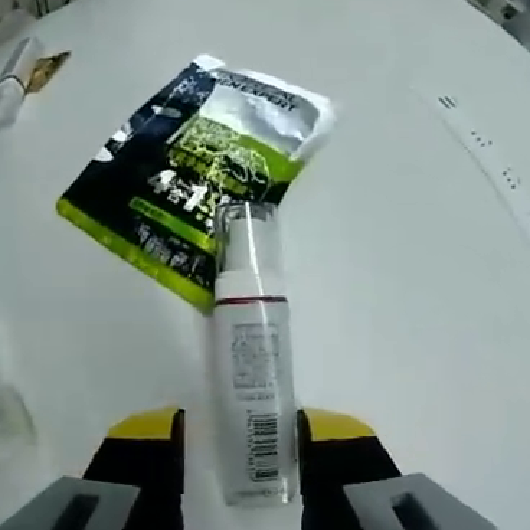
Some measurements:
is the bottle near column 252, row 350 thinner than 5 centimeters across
Yes
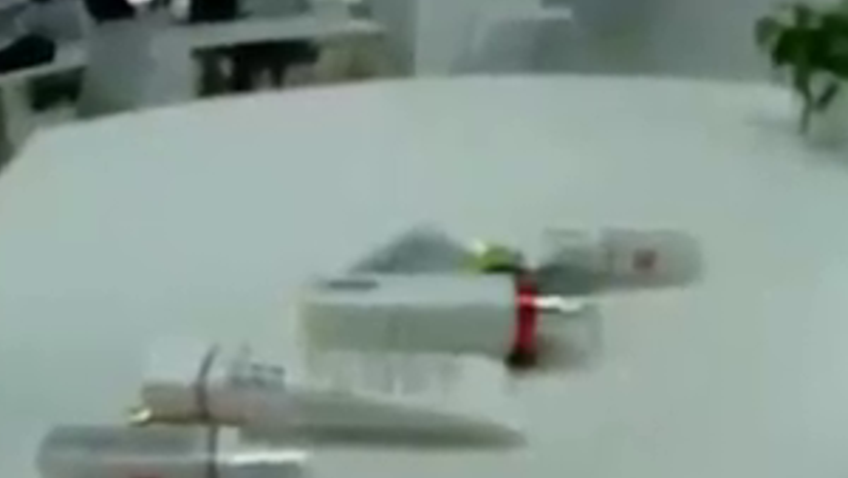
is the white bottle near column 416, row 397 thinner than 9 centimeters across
Yes
